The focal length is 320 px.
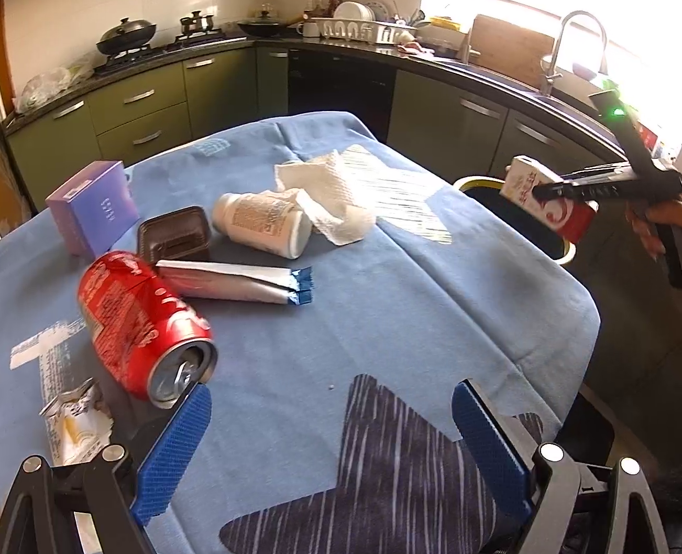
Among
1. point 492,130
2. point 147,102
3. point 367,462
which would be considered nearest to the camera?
point 367,462

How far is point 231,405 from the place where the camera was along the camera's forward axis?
0.619 ft

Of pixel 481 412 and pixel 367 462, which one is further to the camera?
pixel 367 462

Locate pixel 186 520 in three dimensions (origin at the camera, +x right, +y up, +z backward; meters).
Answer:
(-0.090, -0.140, -0.132)

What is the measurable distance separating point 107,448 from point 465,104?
1.020 m

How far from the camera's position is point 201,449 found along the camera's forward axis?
0.541ft

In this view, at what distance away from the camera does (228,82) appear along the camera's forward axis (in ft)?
4.440

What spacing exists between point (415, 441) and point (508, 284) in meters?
0.188

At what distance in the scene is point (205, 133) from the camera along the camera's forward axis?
1448mm

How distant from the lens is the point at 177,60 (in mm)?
1093

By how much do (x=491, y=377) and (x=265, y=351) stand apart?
0.560 ft

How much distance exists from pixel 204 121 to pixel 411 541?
174.9 centimetres

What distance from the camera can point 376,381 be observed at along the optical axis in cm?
21.1

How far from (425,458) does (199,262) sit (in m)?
0.217

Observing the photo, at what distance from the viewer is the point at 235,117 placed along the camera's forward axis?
152.2cm

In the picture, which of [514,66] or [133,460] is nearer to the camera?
[133,460]

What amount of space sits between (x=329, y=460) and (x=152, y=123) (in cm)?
159.6

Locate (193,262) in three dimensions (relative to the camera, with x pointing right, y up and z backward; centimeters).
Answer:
(-11.5, 1.2, -23.3)

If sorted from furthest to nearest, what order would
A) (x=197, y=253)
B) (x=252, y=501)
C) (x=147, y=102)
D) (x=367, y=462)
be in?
(x=147, y=102) > (x=197, y=253) > (x=367, y=462) > (x=252, y=501)

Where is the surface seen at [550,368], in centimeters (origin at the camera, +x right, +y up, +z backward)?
(18.0, -7.4, -22.5)

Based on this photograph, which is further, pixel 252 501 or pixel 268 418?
pixel 268 418

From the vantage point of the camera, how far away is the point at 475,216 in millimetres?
365

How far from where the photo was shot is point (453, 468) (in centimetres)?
16.9
